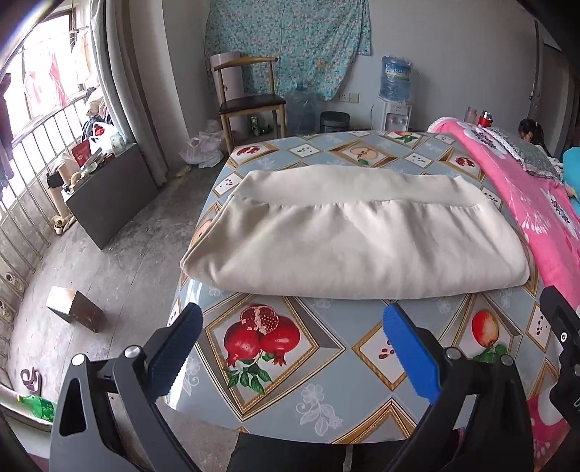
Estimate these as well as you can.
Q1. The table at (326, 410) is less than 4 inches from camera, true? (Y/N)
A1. N

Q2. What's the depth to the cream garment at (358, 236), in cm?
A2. 27.8 centimeters from the camera.

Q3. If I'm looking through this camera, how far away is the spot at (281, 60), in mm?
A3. It's about 1380 millimeters away.

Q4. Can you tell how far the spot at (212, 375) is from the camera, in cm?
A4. The camera is 20.2 centimeters from the spot at (212, 375).

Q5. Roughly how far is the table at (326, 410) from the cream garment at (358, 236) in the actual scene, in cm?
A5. Roughly 21.0 centimeters.

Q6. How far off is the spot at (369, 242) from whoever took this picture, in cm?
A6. 26.8 centimeters from the camera.

